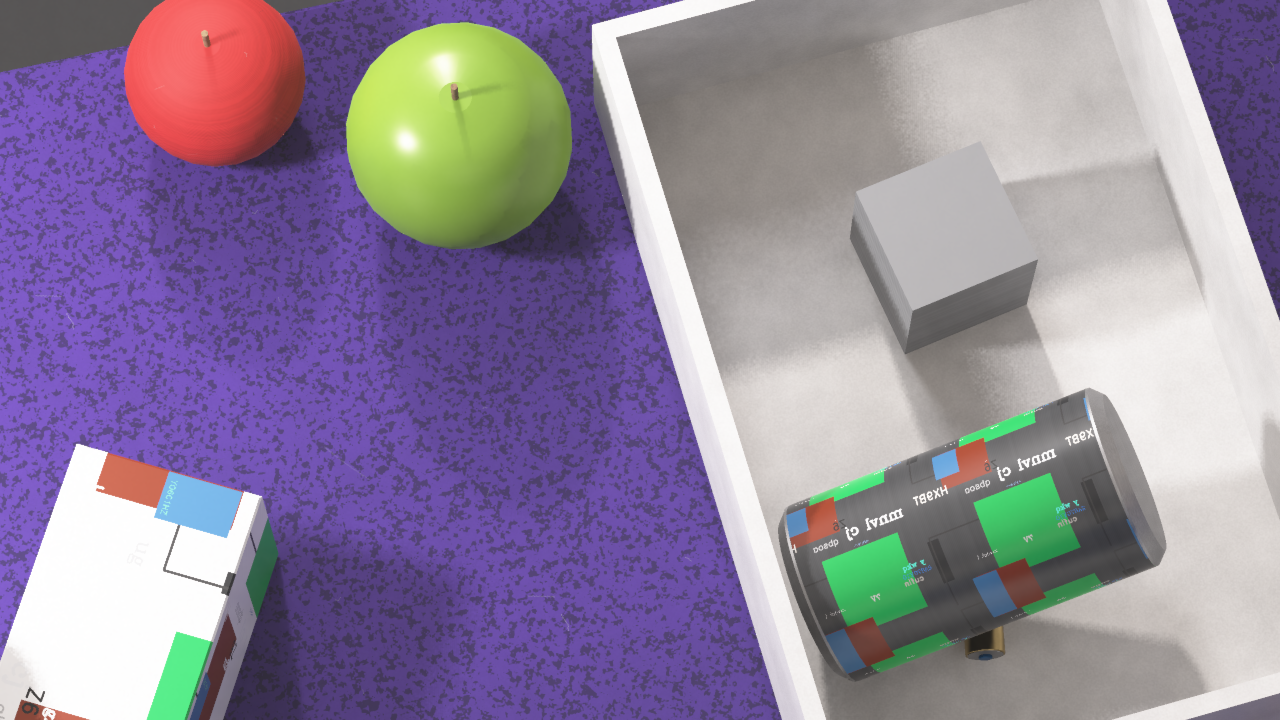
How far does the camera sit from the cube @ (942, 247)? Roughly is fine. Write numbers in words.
one hundred fifty-six centimetres
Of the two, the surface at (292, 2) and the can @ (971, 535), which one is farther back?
the surface at (292, 2)
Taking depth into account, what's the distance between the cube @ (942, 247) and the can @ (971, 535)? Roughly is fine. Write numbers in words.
twelve centimetres
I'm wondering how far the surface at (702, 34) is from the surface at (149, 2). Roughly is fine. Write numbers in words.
one hundred eight centimetres
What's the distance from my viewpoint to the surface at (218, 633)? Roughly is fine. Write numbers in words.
one hundred fifty centimetres
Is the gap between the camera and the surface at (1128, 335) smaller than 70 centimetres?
nope
